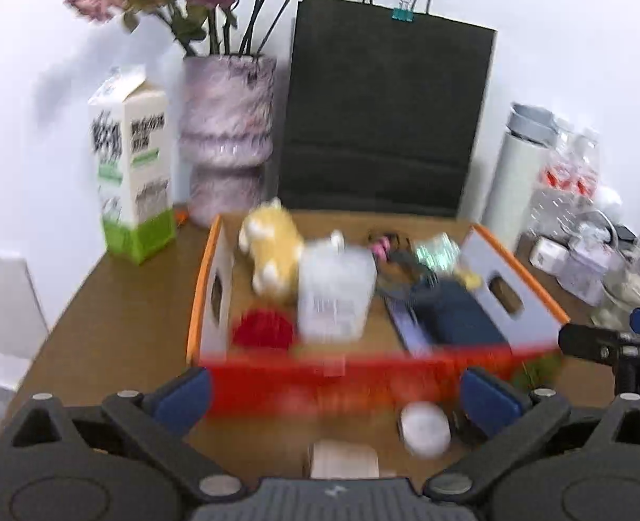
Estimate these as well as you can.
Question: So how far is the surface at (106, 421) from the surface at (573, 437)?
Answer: About 0.11 metres

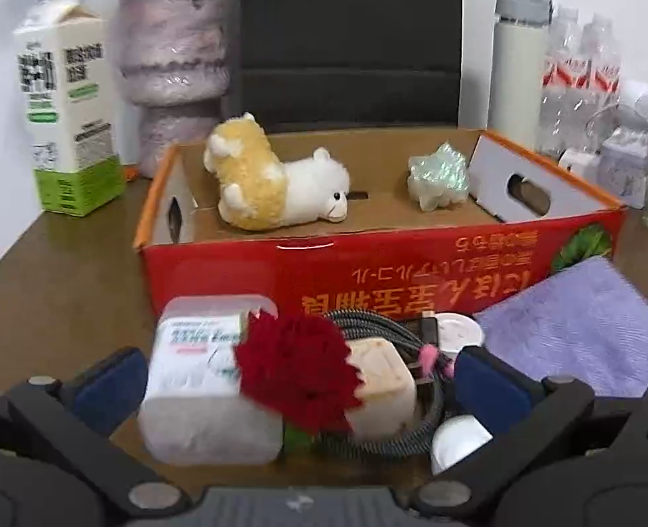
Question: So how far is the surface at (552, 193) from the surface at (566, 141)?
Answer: About 0.34 metres

